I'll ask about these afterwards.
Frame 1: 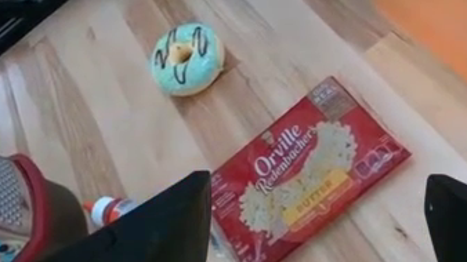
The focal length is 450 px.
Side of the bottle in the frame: left.
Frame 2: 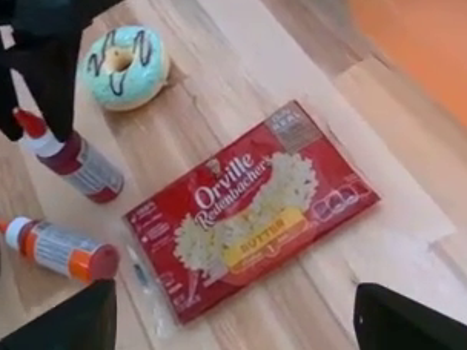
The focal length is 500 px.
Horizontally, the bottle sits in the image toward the left.
